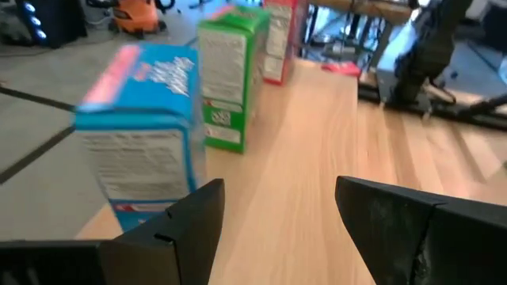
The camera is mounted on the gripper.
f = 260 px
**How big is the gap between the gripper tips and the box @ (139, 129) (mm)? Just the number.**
60

